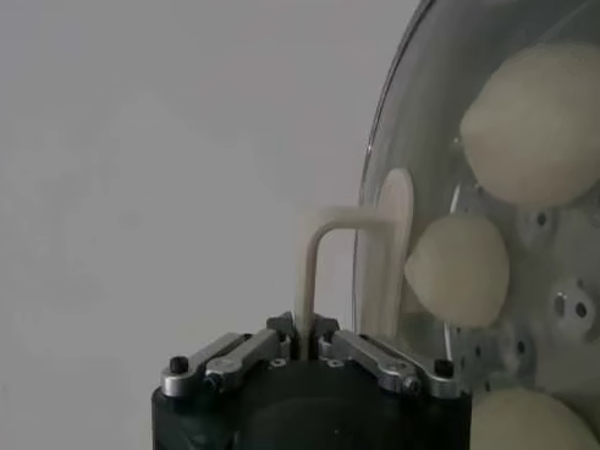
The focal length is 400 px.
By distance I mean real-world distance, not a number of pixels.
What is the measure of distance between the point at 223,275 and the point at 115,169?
0.563 ft

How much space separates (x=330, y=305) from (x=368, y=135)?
20.6 centimetres

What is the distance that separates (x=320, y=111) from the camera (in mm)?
451

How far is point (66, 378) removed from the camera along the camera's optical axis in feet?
1.582

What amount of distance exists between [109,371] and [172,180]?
0.253 meters

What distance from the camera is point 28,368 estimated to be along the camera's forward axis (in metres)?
0.477

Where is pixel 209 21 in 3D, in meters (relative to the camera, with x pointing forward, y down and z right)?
(0.418, -0.214, -0.096)

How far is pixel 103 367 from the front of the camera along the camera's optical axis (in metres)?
0.483

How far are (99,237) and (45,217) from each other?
0.216 ft

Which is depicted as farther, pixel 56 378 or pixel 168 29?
pixel 56 378

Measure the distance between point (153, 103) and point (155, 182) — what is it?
0.283ft

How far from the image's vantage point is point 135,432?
1.653 feet

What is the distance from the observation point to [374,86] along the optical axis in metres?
0.452

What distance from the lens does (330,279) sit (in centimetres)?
49.0

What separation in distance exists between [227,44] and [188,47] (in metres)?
0.042

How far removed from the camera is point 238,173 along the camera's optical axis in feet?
1.489

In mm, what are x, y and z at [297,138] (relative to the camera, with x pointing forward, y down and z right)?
(454, -97, -3)

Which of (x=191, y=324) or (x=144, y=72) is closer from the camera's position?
(x=144, y=72)

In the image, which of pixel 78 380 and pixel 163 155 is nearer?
pixel 163 155

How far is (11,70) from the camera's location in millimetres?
415

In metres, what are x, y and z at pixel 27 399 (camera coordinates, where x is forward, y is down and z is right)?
(0.484, 0.220, -0.344)
